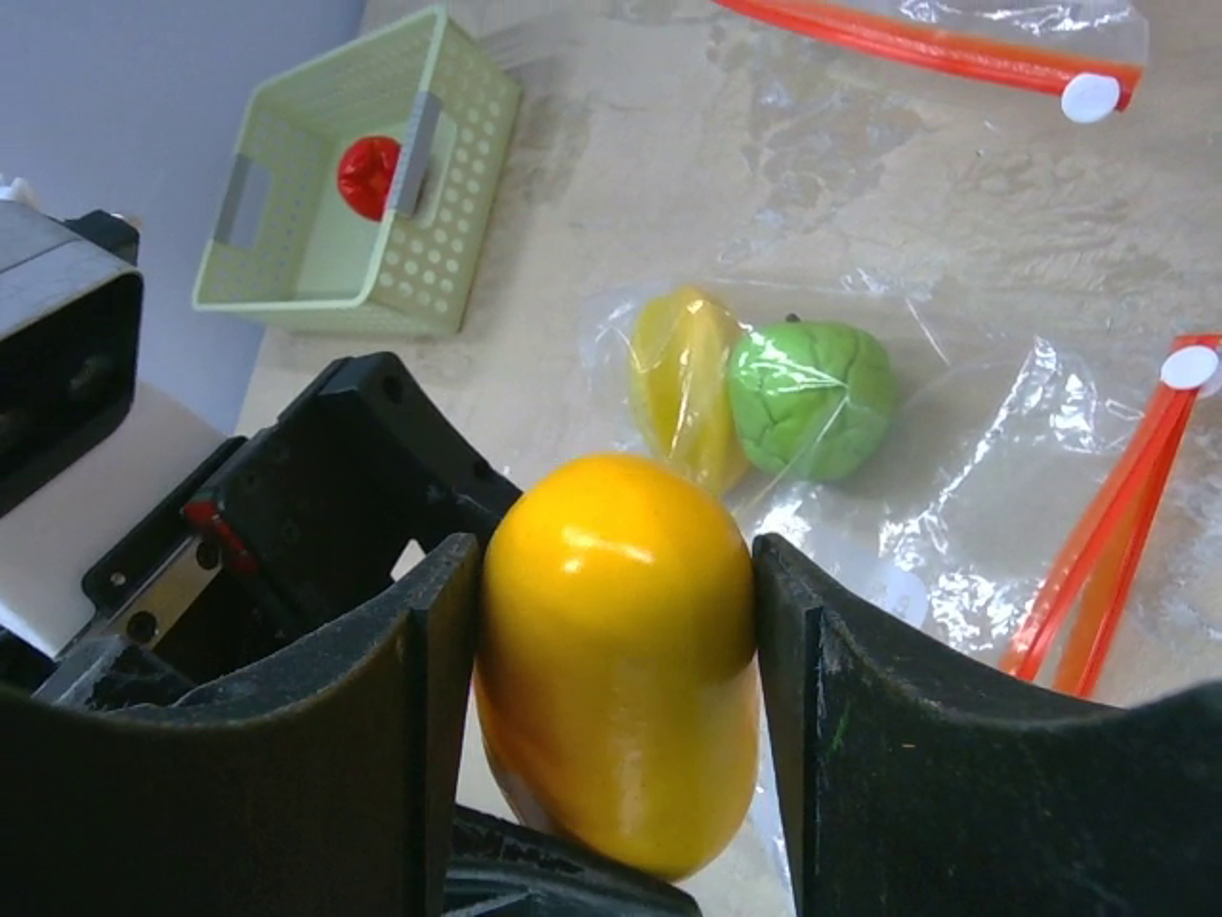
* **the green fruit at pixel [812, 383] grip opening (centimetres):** 6.3
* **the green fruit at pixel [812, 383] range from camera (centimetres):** 28.3
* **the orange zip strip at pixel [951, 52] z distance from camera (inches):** 10.1
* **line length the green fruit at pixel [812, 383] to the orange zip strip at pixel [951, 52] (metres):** 0.122
